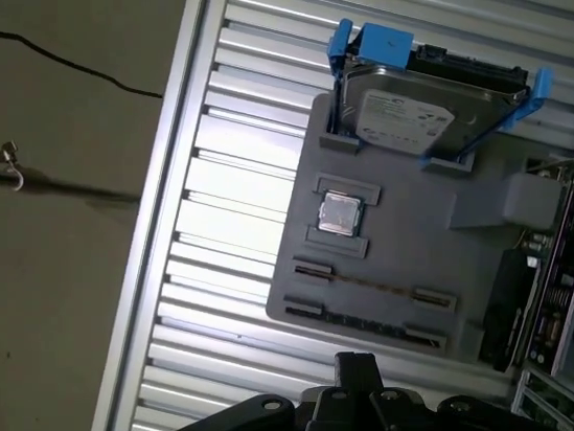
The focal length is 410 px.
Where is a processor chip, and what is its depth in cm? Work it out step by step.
Pixel: (340, 209)
Edge pixels: (319, 209), (359, 217)
Size in the image = √((359 - 319)² + (217 - 209)²) = 41 px
Physical size ≈ 3.5 cm
Depth = focal length · physical size / size in the image = 410 · 3.5 / 41 = 35.0 cm
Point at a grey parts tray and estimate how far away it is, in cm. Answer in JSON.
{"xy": [405, 279], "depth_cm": 37.0}
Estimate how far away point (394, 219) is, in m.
0.368
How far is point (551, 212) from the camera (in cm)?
23.2
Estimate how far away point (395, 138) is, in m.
0.325
